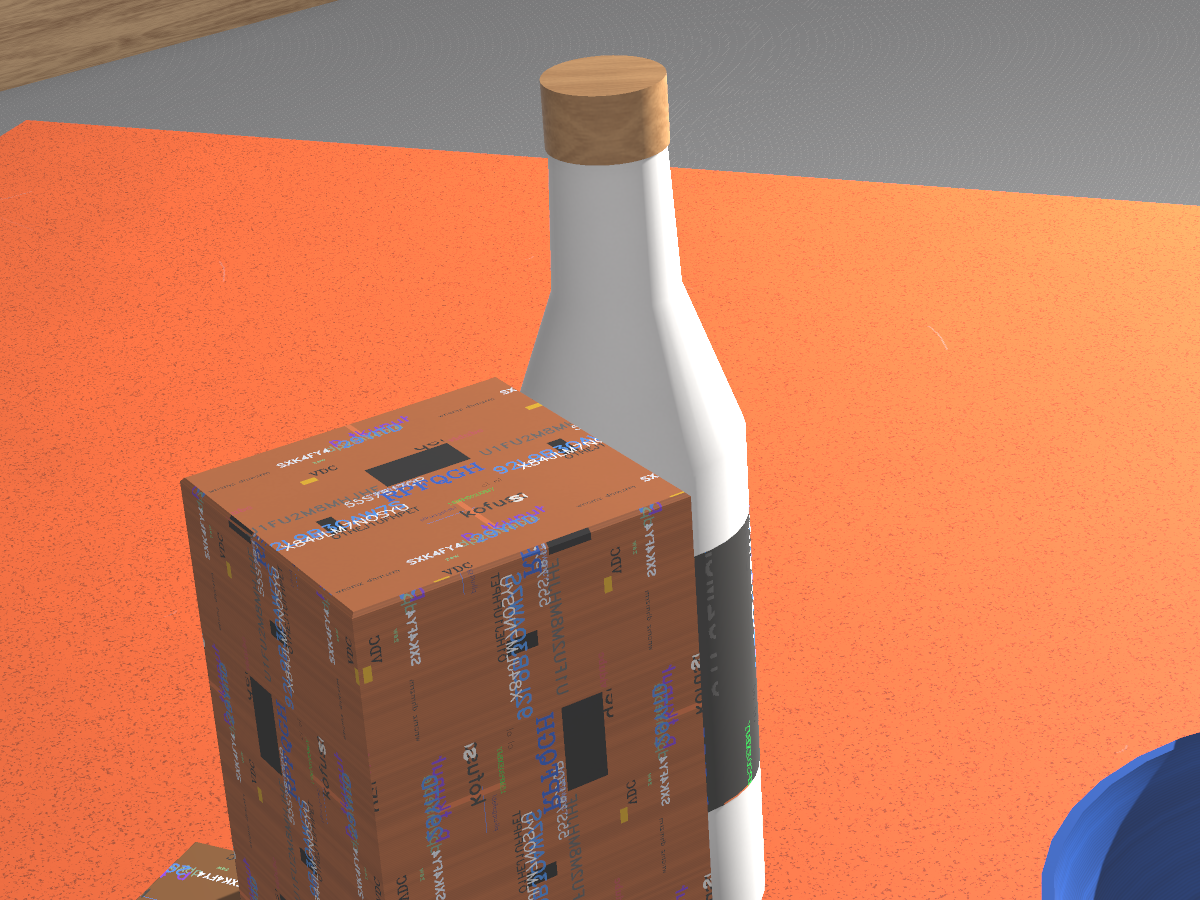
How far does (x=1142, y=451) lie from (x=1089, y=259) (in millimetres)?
177

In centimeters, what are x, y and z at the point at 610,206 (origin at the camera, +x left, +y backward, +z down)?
(-0.2, -64.5, -5.7)

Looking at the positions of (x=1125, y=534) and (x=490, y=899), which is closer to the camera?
(x=490, y=899)

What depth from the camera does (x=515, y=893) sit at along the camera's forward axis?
0.526 m

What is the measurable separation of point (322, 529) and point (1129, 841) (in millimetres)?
270

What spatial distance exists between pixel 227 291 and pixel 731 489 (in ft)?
1.689

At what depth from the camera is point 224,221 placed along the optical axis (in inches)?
48.17

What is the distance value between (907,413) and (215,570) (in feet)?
1.665

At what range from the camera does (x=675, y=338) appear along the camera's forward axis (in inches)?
26.04

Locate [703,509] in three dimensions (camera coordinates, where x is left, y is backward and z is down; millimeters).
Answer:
(-25, -670, 15)

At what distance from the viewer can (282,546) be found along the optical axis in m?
0.506

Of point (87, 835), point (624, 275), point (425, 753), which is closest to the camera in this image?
point (425, 753)

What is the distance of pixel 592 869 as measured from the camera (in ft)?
1.755

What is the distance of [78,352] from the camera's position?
1.101m

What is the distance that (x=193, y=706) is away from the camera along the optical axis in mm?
848

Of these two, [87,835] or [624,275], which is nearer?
[624,275]

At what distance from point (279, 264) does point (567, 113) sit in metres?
0.551

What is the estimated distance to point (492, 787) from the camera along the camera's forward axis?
0.513m

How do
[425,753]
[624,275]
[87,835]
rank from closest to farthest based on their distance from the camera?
[425,753] < [624,275] < [87,835]

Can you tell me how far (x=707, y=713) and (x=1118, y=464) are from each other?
12.20 inches

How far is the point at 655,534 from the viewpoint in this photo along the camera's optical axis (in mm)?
514

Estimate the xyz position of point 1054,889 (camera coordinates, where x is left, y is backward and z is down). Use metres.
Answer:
(-0.108, -0.649, 0.104)

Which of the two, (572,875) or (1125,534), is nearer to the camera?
(572,875)
